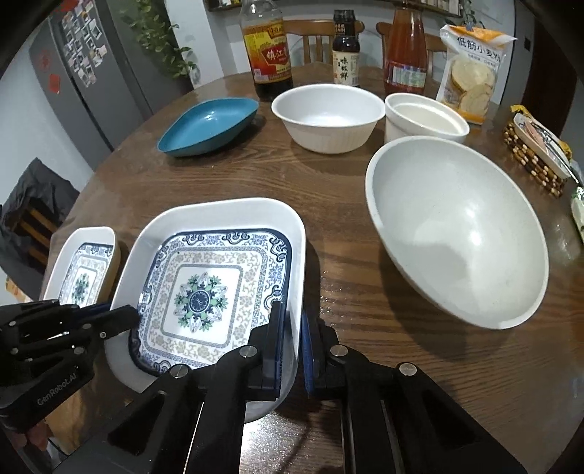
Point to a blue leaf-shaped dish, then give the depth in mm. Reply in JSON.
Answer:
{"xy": [208, 124], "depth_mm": 283}

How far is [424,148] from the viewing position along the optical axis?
13.4 cm

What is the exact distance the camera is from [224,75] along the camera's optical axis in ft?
3.228

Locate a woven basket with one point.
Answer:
(533,160)

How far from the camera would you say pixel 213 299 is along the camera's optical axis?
0.478 feet

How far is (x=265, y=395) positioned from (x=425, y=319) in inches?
4.55

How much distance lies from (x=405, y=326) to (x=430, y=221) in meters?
0.085

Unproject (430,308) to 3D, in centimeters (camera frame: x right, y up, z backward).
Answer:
(9.6, -4.1, -12.9)

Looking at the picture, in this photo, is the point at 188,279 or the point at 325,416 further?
the point at 188,279

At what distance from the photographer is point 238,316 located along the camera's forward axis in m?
0.137

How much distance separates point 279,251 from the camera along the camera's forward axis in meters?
0.154

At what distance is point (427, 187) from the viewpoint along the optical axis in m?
0.147

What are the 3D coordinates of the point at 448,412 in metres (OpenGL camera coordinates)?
(0.049, -0.051, -0.043)

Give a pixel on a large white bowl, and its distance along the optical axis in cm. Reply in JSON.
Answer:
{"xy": [456, 230], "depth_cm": 14.6}

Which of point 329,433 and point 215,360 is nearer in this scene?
point 329,433

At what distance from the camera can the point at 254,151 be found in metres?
0.237

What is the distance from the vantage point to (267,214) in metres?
0.162

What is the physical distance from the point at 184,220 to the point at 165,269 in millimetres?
45

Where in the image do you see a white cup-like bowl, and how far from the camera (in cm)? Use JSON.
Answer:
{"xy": [423, 120], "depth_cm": 18.0}

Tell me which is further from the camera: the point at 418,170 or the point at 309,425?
the point at 418,170

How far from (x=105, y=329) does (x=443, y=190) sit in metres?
0.272
